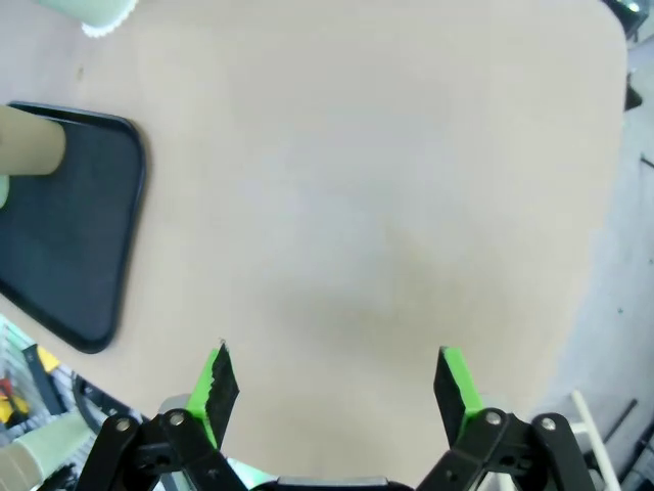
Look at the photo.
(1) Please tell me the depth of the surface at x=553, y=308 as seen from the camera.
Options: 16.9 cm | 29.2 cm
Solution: 29.2 cm
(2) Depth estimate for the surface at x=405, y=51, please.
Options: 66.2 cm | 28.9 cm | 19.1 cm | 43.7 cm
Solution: 28.9 cm
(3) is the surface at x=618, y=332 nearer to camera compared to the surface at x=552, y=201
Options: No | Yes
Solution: No
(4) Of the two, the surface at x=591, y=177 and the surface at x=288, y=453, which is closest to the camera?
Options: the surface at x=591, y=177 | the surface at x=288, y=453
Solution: the surface at x=591, y=177
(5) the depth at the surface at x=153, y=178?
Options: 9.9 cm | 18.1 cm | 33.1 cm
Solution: 33.1 cm
